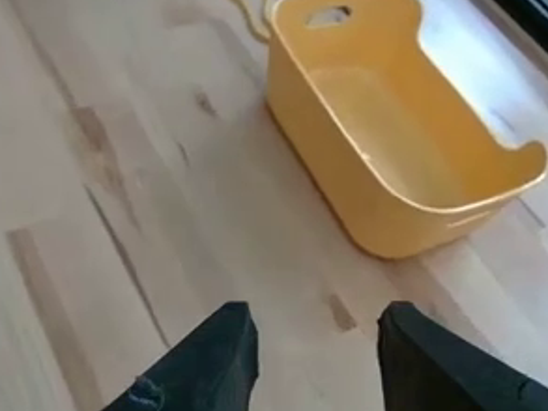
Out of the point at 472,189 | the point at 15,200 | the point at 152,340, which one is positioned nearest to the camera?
the point at 152,340

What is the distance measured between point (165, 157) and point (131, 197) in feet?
0.104

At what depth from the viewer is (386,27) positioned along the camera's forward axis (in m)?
0.375

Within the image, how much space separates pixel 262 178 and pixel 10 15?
0.599ft

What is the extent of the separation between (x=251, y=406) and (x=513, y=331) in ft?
0.473

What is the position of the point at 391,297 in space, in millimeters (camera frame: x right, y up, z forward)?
(59, -47, 306)

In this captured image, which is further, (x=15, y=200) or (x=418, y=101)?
(x=418, y=101)

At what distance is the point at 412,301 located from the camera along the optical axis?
308 millimetres

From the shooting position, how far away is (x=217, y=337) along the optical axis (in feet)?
0.288

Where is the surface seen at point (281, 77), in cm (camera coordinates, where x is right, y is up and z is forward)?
(0.4, 6.7, 32.5)

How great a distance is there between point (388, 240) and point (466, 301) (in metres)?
0.058

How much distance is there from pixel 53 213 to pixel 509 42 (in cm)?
35.6

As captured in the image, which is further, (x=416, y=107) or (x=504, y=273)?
(x=416, y=107)

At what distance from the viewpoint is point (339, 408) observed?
266 mm

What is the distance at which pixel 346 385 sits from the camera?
0.896 feet

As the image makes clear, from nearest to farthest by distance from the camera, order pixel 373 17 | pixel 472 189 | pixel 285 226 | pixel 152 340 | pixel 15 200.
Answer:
pixel 152 340 → pixel 15 200 → pixel 285 226 → pixel 472 189 → pixel 373 17

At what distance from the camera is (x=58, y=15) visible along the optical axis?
373 millimetres

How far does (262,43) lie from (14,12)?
0.152m

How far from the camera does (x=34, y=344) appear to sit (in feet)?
0.828

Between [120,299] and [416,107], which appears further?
[416,107]

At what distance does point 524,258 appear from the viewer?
13.43 inches

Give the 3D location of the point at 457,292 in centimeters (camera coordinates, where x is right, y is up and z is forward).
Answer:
(9.6, -4.5, 31.8)

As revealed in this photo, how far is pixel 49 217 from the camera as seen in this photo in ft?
0.951
